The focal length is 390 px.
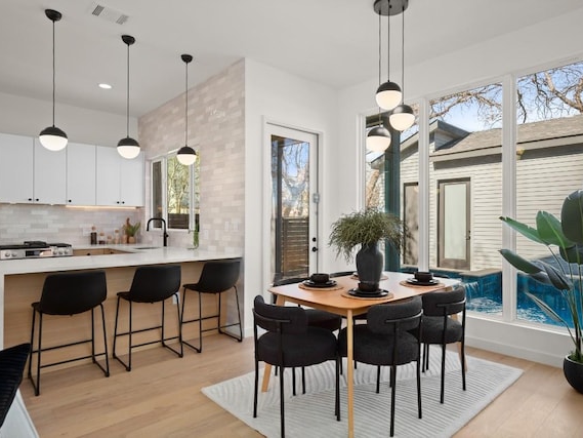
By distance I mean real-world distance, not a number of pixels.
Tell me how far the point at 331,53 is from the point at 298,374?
329 cm

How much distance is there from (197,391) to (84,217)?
448cm

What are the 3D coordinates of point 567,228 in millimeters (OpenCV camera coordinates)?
(2062, 69, 2837)

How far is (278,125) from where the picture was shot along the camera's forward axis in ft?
15.5

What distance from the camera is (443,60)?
13.8ft

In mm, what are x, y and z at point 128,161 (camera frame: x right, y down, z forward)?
(-2665, -941, 6484)

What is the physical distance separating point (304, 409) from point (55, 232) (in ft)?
17.0

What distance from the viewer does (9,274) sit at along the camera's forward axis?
10.0ft

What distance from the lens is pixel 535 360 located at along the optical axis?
3.47 metres

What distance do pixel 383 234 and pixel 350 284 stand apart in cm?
58

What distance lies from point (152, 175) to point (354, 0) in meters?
4.56

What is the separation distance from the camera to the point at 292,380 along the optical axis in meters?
3.05

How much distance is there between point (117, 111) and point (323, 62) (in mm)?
3771

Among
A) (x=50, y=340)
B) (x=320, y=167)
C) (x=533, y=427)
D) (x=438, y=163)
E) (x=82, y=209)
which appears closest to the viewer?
(x=533, y=427)

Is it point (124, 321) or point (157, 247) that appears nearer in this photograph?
point (124, 321)

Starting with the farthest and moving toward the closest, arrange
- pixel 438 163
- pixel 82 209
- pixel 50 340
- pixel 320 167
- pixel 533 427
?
pixel 82 209 > pixel 320 167 > pixel 438 163 > pixel 50 340 > pixel 533 427

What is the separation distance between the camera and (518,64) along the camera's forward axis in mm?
3625

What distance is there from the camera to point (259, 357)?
246 cm

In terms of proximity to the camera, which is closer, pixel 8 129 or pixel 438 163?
pixel 438 163

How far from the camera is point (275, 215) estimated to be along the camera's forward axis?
15.5 feet

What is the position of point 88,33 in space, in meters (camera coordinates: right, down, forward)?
(-1.96, -1.80, 3.85)

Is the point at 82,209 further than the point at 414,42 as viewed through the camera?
Yes

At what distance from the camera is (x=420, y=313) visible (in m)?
2.41
